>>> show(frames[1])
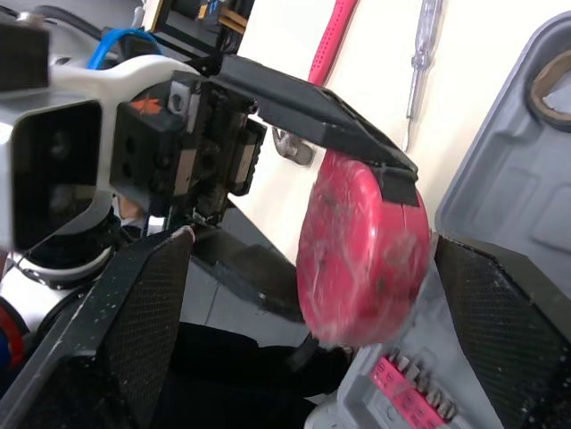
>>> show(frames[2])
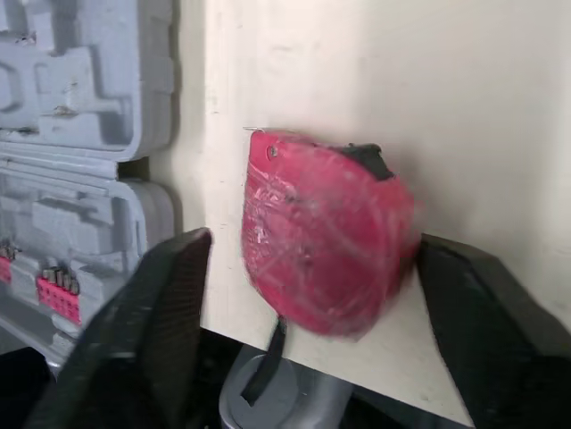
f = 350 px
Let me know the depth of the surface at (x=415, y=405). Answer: Depth: 11 cm.
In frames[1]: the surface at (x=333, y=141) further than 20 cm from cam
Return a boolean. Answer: false
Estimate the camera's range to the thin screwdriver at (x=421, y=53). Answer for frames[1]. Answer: About 24 cm.
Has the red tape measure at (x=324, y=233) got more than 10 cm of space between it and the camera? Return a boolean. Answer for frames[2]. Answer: false
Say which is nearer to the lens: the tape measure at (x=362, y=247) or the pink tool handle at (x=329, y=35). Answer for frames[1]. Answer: Should be the tape measure.
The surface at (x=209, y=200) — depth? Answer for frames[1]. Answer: About 16 cm.
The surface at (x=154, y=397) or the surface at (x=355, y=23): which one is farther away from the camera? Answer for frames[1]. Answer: The farther one is the surface at (x=355, y=23).
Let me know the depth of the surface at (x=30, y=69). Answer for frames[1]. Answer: Its depth is about 10 cm.
